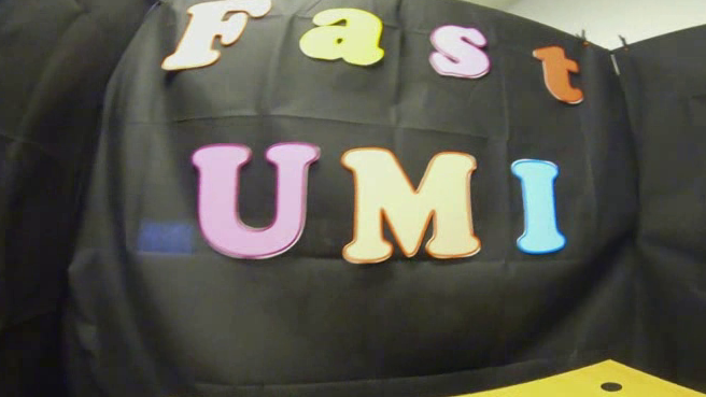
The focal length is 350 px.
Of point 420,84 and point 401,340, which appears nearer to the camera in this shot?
point 401,340

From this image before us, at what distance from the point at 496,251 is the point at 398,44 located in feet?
2.305

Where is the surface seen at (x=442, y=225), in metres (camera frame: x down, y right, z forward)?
(0.068, 0.203, 0.751)

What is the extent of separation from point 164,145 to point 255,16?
0.529 meters

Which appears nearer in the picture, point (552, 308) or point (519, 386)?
point (519, 386)

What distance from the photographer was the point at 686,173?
0.697m

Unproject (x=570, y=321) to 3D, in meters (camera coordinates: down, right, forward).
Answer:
(0.360, 0.577, 0.716)

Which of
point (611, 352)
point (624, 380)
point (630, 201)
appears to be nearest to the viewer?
point (624, 380)

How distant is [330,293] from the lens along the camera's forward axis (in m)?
0.705

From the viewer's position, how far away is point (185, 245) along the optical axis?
28.31 inches

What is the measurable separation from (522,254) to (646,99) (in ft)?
2.814

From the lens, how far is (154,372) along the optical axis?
632 mm

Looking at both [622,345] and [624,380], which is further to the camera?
[622,345]

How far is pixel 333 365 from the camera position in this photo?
0.660 m

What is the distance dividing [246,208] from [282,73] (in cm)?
41.3

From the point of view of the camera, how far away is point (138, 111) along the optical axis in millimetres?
788

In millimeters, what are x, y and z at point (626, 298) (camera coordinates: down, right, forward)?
(316, 810, 731)

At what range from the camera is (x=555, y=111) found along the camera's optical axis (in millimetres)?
862

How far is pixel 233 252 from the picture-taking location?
723 millimetres

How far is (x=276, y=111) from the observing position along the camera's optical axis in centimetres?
81.3

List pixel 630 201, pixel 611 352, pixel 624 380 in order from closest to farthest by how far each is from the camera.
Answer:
pixel 624 380 → pixel 611 352 → pixel 630 201

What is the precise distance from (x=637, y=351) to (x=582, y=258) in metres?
0.438

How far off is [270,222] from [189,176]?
0.249m
